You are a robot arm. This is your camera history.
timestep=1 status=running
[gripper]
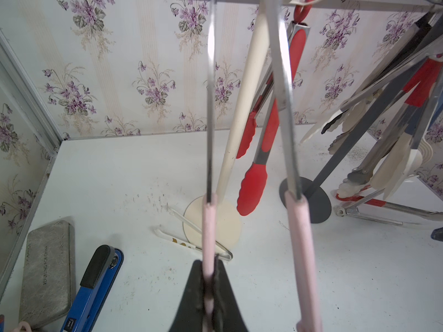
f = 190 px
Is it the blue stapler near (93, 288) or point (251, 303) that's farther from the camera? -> Point (251, 303)
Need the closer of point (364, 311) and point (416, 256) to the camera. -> Point (364, 311)
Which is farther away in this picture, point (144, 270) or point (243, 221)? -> Point (243, 221)
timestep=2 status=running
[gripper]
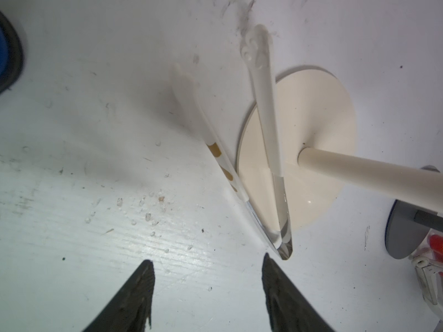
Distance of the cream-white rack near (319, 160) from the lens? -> 0.16 m
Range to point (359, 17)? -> 0.17 m
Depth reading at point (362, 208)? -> 0.25 m
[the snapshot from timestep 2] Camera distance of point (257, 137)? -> 0.15 m
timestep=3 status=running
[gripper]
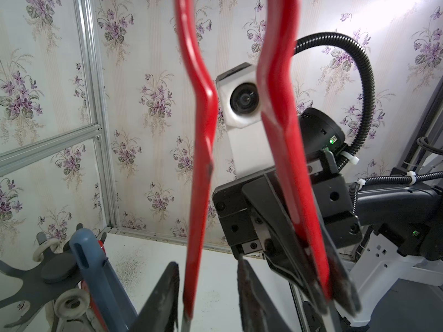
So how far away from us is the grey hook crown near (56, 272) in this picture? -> 0.16 m
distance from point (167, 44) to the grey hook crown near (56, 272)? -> 0.60 m
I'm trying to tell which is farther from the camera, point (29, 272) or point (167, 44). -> Point (167, 44)
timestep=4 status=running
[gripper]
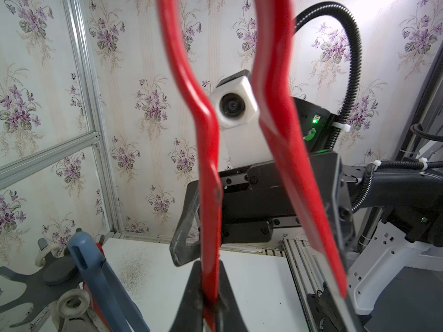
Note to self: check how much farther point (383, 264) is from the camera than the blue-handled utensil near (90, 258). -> 0.22 m
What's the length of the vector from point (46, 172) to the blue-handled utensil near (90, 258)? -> 0.50 m
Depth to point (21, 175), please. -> 0.42 m
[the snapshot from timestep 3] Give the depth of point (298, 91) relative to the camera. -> 0.60 m
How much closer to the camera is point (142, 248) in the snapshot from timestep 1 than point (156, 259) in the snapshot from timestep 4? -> 0.27 m
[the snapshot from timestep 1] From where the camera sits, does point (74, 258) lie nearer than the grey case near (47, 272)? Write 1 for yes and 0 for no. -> 0
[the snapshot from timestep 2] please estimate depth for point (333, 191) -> 0.21 m
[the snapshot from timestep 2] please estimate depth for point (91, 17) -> 0.09 m
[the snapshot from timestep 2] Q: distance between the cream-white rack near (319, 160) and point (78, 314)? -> 0.21 m
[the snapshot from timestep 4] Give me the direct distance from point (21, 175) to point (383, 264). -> 0.81 m
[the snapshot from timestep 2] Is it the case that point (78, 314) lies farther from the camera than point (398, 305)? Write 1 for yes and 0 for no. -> 0
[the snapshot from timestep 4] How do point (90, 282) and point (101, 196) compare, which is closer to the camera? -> Point (90, 282)
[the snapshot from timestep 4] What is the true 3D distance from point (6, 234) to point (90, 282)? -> 0.46 m
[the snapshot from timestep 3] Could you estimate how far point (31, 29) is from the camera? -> 0.40 m
